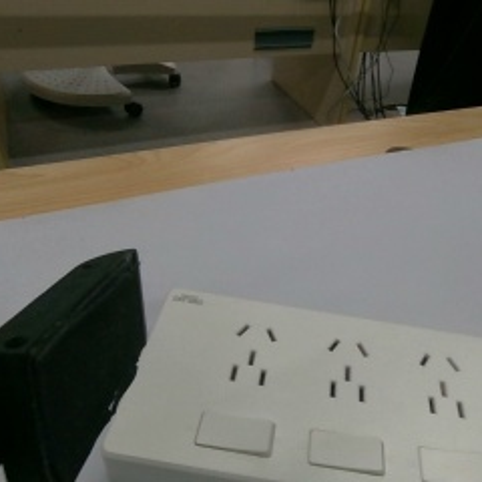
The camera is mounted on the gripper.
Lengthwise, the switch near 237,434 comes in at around 3 cm.
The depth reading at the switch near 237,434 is 17 cm.
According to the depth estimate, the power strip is 19 cm from the camera.
